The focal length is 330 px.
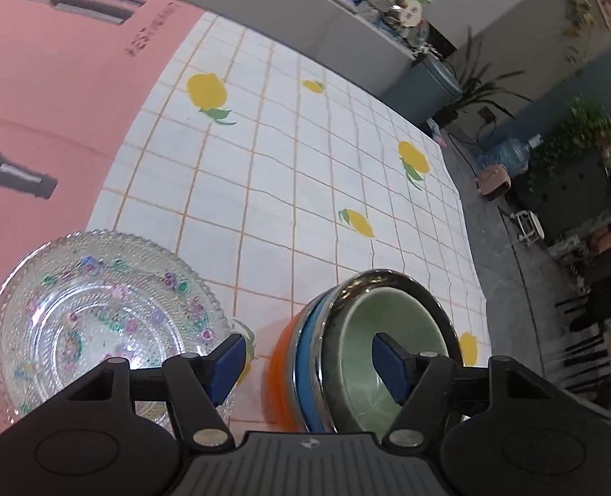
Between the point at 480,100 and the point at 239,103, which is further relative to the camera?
the point at 480,100

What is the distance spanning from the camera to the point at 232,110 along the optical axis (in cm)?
32.2

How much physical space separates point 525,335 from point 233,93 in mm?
1922

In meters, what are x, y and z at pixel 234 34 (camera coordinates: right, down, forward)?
(-0.099, -0.303, 0.394)

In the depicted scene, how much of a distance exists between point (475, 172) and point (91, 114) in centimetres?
234.7

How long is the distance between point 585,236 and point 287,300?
13.737ft

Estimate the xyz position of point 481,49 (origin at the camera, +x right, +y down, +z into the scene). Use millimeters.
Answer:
(993, -1141, 1463)

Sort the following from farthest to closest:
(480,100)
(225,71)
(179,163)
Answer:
(480,100) > (225,71) > (179,163)

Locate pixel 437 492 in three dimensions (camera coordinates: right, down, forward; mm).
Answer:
(22, 40, 41)

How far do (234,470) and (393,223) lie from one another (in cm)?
38.1

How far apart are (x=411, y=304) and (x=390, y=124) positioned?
432 millimetres

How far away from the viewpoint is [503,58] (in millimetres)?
1495

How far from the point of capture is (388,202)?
41.8 centimetres

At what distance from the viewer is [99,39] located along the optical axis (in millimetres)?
255

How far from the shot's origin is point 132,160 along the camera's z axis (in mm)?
232

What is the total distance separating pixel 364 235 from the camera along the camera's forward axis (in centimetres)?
35.6

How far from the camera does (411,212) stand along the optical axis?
0.44 metres

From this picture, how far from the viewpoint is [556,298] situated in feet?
7.79

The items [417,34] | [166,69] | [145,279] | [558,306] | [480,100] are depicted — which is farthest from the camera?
[558,306]

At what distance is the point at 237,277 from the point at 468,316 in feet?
1.12

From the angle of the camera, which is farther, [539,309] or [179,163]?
[539,309]

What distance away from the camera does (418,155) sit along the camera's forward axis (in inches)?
21.42

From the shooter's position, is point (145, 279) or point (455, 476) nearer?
point (455, 476)
